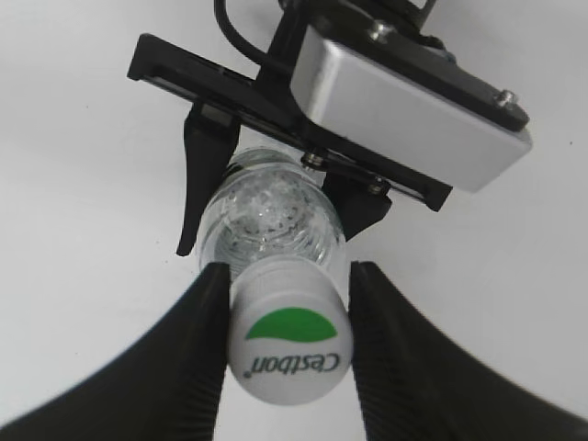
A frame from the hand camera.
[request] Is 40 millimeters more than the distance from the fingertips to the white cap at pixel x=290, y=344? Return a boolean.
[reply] True
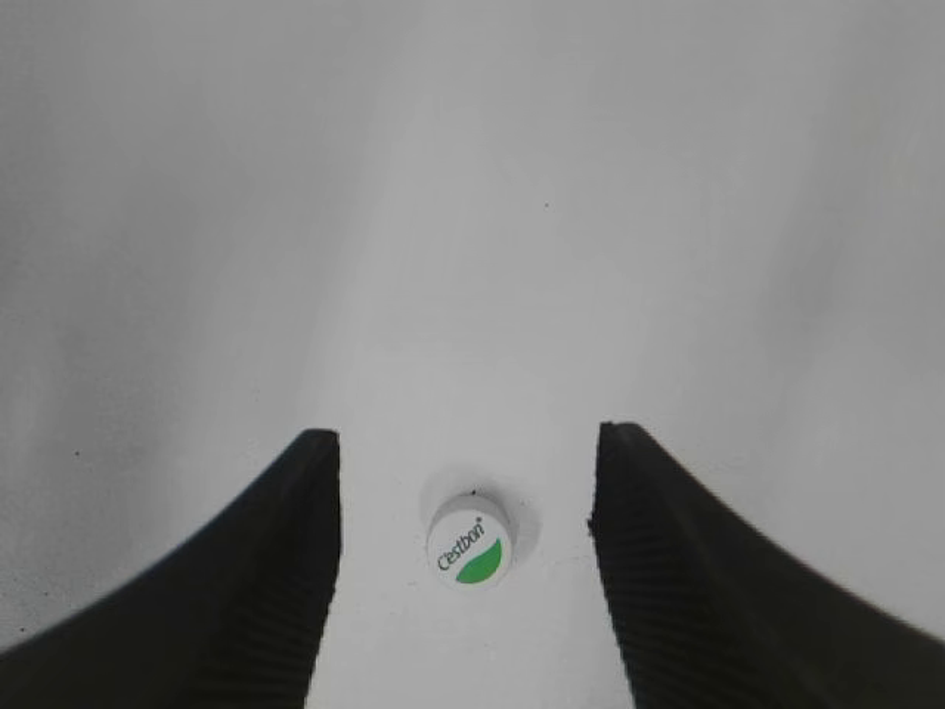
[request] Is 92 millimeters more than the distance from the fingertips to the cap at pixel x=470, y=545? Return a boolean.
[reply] False
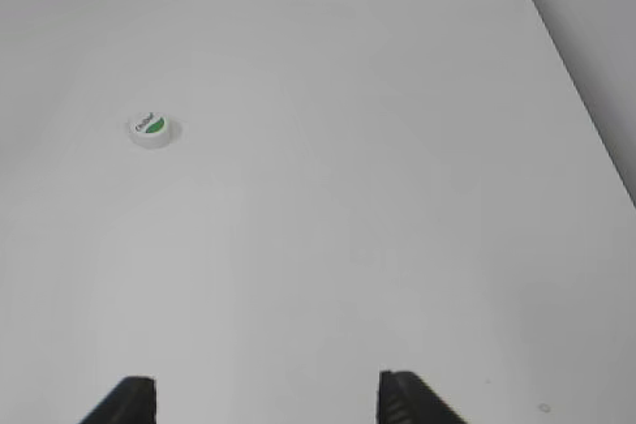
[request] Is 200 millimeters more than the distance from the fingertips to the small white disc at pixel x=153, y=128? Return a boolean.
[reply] False
